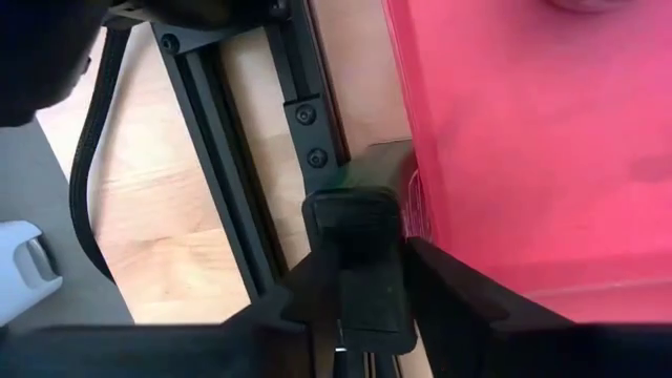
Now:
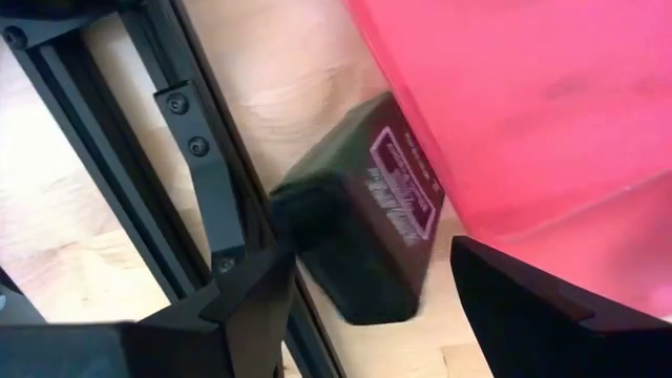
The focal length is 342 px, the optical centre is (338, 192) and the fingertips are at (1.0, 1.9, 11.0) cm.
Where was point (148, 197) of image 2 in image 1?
[251, 201]
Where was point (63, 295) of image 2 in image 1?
[148, 286]
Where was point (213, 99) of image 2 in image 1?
[334, 114]
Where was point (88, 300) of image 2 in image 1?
[170, 294]
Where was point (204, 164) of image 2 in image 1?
[319, 175]
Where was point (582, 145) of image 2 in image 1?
out of view
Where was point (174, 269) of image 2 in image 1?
[263, 270]
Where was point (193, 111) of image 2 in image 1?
[319, 123]
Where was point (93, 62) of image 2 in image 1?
[224, 71]
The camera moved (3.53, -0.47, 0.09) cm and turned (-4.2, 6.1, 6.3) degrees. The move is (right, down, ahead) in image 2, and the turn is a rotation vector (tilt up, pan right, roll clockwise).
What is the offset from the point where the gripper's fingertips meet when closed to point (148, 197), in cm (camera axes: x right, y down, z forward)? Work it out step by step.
Same point in image 1: (251, 201)
Lens distortion: small
With the camera's turn undone = (251, 201) rotated by (4.2, -6.1, -6.3) degrees = (211, 188)
Shift in x = 211 - 148 = 63 px
Pixels from centre = 211 - 338 = -127 px
Depth = (focal length * move right - pixels from centre * move ahead) / shift = (342 * 3.53 - (-127) * 0.09) / 63 = (1207.26 - (-11.43)) / 63 = 1218.69 / 63 = 19.3 cm
Right of the camera = (x - centre x) * depth / focal length = (148 - 338) * 19.3 / 342 = -10.7 cm
Down from the camera = (y - centre y) * depth / focal length = (197 - 192) * 19.3 / 342 = 0.3 cm
Offset = (right, down, depth) - fingertips = (-10.7, 0.3, 19.3) - (1.0, 1.9, 11.0) = (-11.7, -1.6, 8.3) cm
Would closing now pinch that exact spot? no
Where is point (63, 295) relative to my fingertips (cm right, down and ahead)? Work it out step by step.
Same point in image 1: (148, 286)
Lens distortion: small
With the camera's turn undone = (148, 286) rotated by (4.2, -6.1, -6.3) degrees = (113, 288)
Shift in x = 113 - 63 = 50 px
Pixels from centre = 113 - 338 = -225 px
Depth = (focal length * move right - pixels from centre * move ahead) / shift = (342 * 3.53 - (-225) * 0.09) / 50 = (1207.26 - (-20.25)) / 50 = 1227.51 / 50 = 24.6 cm
Right of the camera: about -20.1 cm
Down from the camera: about 7.5 cm
Offset = (right, down, depth) - fingertips = (-20.1, 7.5, 24.6) - (1.0, 1.9, 11.0) = (-21.1, 5.6, 13.6) cm
Would closing now pinch that exact spot? no
